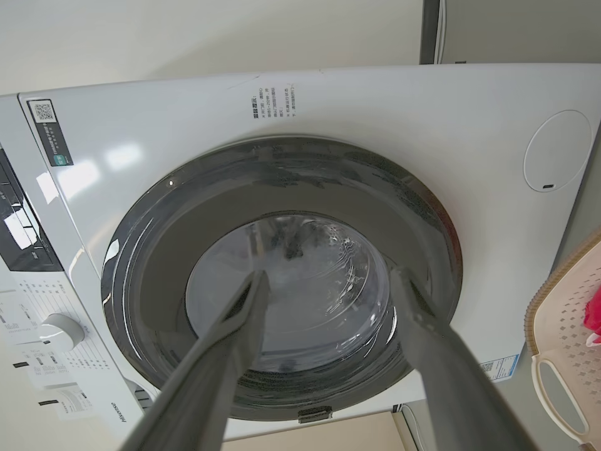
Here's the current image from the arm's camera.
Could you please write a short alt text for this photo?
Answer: A gripper in front of a white front-loading washing machine with a round dark-rimmed door.
Please estimate how far the spot at pixel (x=380, y=404) lies from the basket at (x=571, y=338).
Answer: 35.6 cm
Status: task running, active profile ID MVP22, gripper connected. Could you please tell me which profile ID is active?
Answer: MVP22
camera to the spot at pixel (x=110, y=396) distance pls
Answer: 53.1 cm
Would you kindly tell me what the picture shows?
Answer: The picture shows a white front-loading washing machine turned sideways in the frame, with two dark gripper fingers in front of its door and part of a perforated basket at the edge.
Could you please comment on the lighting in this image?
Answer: The lighting is fairly soft, with some bright reflections on the machine's glossy surface.
